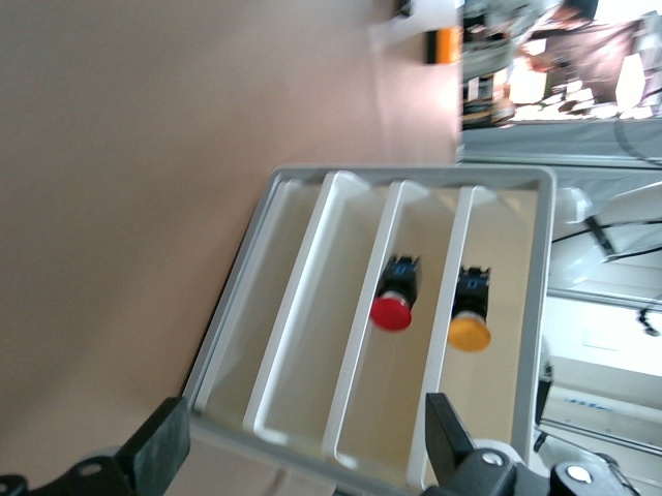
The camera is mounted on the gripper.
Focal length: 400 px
| the red-capped button at (389, 312) observed depth (inches) | 14 |
| the red-capped button at (389, 312) side-to-side offset (inches; count left as positive) | -2 |
